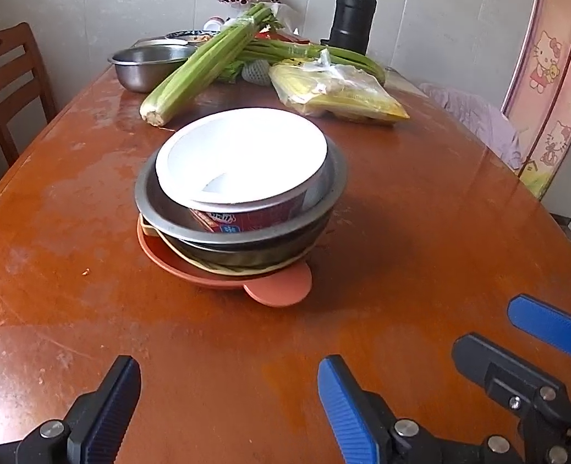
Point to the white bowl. <241, 159>
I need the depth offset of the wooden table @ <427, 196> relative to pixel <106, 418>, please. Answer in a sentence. The range offset of the wooden table @ <427, 196> beyond pixel <106, 418> is 32.5 centimetres.
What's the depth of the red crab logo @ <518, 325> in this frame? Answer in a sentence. The camera can't see the red crab logo from here.
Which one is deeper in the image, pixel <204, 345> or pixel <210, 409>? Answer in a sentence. Of the two, pixel <210, 409> and pixel <204, 345>, the farther is pixel <204, 345>.
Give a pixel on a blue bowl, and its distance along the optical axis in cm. I'd need a view that shows the blue bowl, and this one doesn't.
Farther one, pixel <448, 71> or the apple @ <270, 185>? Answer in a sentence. I'd need a view that shows the apple, and this one doesn't.
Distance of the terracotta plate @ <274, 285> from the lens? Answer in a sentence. The z-distance from the camera to the terracotta plate @ <274, 285> is 20.6 centimetres.
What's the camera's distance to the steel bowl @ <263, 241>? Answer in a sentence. Measured from the camera, the steel bowl @ <263, 241> is 18.4 centimetres away.
